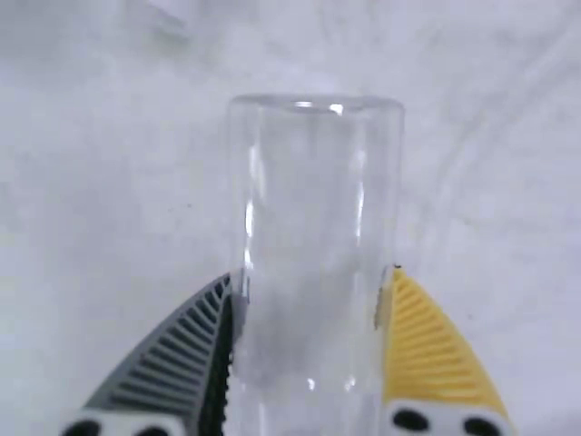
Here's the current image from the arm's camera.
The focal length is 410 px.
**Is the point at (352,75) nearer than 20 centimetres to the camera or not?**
yes

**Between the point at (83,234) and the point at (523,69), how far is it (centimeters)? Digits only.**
15.8

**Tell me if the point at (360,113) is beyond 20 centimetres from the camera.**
no

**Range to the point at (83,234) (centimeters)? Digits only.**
15.7

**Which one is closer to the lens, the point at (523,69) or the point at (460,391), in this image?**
point at (460,391)

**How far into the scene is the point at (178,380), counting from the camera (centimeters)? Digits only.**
8.7

